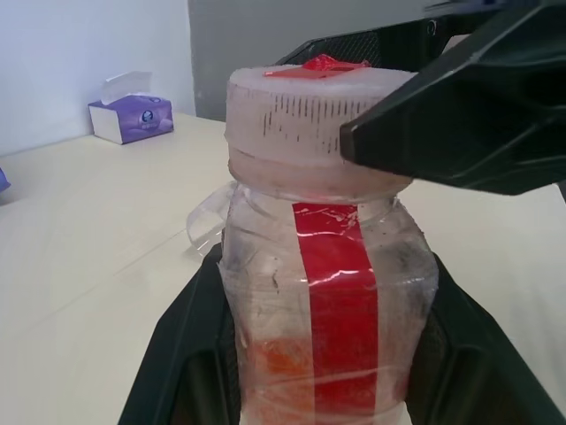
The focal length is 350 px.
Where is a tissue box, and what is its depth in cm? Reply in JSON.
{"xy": [136, 117], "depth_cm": 61.7}
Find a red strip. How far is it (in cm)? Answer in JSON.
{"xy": [342, 289], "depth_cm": 5.7}
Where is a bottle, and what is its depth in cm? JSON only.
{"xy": [329, 270], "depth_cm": 5.8}
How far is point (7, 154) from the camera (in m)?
0.551
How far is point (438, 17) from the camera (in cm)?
10.7
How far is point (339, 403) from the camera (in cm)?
6.5
